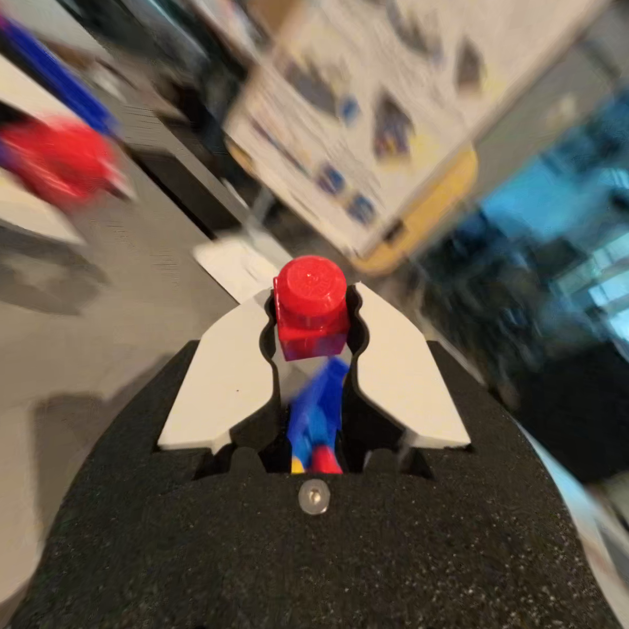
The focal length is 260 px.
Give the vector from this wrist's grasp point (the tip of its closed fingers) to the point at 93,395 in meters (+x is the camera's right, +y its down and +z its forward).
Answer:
(-0.220, 0.092, 0.121)

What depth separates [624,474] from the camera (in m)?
0.925

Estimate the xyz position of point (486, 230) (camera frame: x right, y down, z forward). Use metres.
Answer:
(2.197, -1.071, 3.362)

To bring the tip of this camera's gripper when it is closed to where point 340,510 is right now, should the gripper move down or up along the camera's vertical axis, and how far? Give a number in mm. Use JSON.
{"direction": "down", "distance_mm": 46}

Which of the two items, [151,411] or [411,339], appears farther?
[411,339]

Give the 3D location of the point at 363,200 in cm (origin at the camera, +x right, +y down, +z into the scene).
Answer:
(7.7, -17.9, 41.2)

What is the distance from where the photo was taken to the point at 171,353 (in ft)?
1.093

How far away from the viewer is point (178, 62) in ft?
9.740

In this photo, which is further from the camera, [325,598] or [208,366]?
[208,366]

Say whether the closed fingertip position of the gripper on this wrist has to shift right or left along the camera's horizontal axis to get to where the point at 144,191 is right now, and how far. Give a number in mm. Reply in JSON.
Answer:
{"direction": "left", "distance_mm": 306}

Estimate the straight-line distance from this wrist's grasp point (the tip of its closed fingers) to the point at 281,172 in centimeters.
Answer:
34.5

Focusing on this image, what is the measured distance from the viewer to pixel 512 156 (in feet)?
9.465

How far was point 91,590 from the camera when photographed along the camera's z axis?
0.038m

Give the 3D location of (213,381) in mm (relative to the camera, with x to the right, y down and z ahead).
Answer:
(-29, 19, 76)

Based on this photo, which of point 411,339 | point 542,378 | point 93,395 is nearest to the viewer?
point 411,339

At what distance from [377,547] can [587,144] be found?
4.521 meters

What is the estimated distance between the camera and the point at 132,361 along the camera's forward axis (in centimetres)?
30.1

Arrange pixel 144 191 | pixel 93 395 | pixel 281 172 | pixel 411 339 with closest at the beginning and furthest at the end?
pixel 411 339 → pixel 93 395 → pixel 281 172 → pixel 144 191

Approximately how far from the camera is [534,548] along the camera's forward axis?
0.045 m

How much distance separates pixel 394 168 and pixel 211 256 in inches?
13.18

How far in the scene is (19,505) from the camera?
0.199 metres

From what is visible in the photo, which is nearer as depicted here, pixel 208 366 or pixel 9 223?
pixel 208 366

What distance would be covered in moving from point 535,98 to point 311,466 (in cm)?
394.2

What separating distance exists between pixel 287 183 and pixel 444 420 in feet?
1.400

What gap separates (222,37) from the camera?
149.9 centimetres

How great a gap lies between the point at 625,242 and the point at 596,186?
871mm

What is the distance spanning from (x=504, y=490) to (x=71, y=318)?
38.9 centimetres
